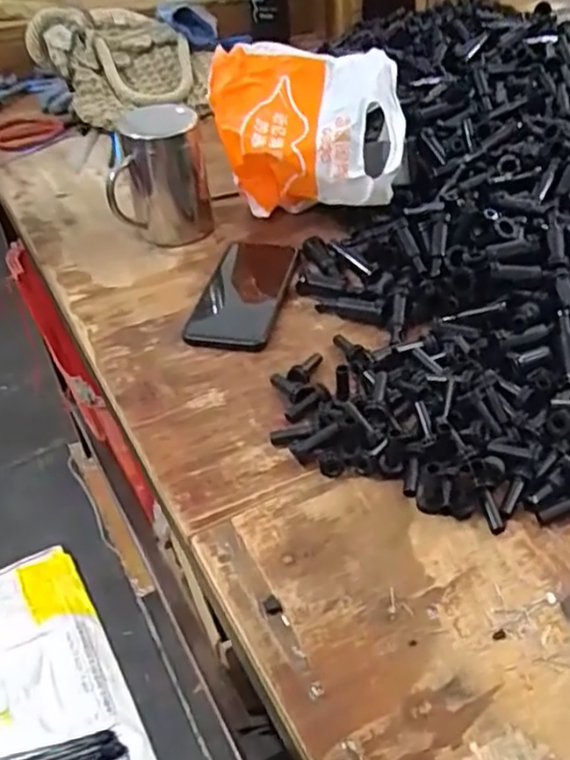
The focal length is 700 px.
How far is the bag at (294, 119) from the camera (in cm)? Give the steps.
Edges: (215, 126), (405, 126)
Physical span ≈ 19.8 cm
Span in the image = 405 - 215 = 190 px
Depth = focal length * physical span / span in the image = 700 * 19.8 / 190 = 72.9 cm
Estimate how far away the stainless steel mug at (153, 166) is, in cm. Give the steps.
Edges: (163, 103), (163, 247)
Physical span ≈ 14.9 cm
Span in the image = 247 - 103 = 144 px
Depth = focal length * physical span / span in the image = 700 * 14.9 / 144 = 72.4 cm
